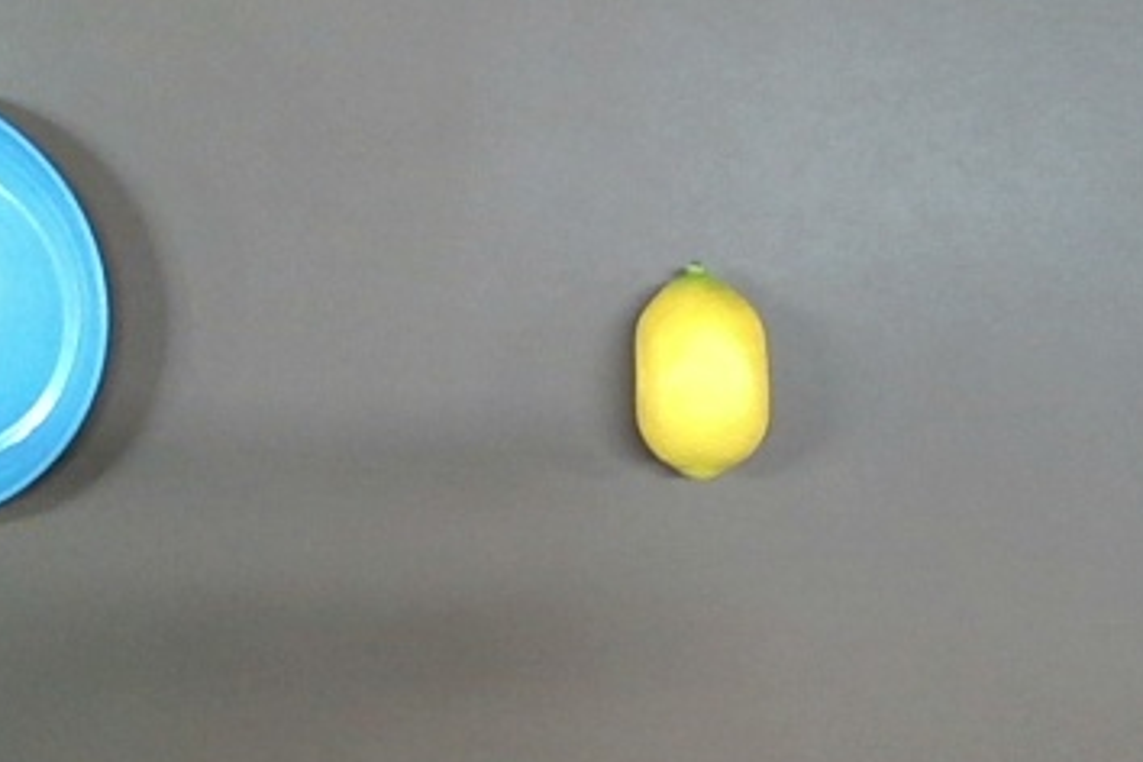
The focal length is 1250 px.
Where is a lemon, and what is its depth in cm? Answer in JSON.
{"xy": [705, 372], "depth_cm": 51.8}
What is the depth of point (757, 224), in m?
0.568
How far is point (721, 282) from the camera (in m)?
0.570
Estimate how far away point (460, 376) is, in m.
0.575
